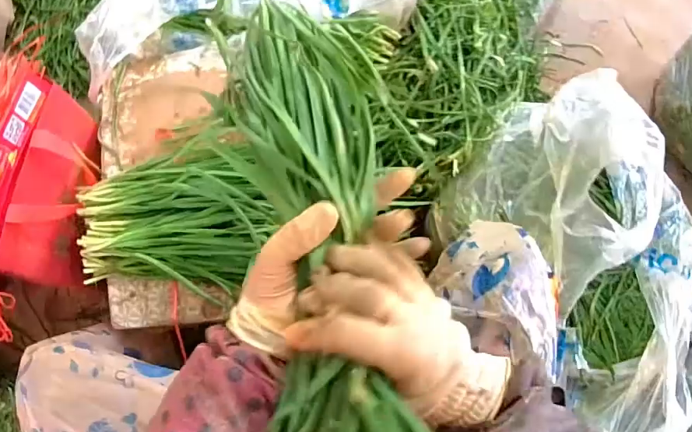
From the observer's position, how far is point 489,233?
0.64 meters

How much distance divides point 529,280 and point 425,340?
0.24 m

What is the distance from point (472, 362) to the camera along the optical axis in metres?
0.33

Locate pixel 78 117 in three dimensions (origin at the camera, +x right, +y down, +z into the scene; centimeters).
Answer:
(-41.5, -15.2, 64.9)

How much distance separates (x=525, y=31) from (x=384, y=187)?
26.59 inches

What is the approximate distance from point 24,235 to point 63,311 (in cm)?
39.8

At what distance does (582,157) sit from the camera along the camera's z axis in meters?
0.64

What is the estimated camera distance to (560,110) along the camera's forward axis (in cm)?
66.6

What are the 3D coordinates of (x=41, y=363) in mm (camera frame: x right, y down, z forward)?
(-332, 175, 438)

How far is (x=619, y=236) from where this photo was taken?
592 mm

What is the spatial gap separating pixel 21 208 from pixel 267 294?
1.437 ft

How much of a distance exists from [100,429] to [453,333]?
354 mm

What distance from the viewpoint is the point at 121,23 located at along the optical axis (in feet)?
2.22

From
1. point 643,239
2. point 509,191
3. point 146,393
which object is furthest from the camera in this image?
point 509,191

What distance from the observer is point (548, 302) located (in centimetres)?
49.1

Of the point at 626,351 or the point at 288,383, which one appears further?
the point at 626,351

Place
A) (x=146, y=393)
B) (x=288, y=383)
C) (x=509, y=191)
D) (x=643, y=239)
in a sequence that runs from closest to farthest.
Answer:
(x=288, y=383) < (x=146, y=393) < (x=643, y=239) < (x=509, y=191)

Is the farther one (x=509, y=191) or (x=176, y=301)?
(x=509, y=191)

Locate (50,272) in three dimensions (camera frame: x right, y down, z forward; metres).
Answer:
(-0.452, 0.097, 0.637)

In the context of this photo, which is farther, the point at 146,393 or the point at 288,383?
the point at 146,393

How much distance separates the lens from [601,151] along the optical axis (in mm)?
627

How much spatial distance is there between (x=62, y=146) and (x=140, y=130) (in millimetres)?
139

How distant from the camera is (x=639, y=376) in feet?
2.25
